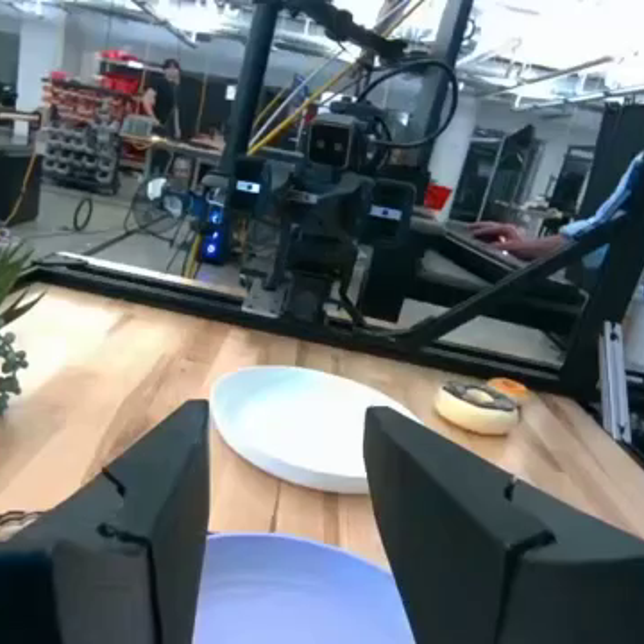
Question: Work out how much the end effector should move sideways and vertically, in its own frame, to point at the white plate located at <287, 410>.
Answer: right: 0.024 m and down: 0.165 m

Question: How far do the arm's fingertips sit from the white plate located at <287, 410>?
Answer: ~0.357 m

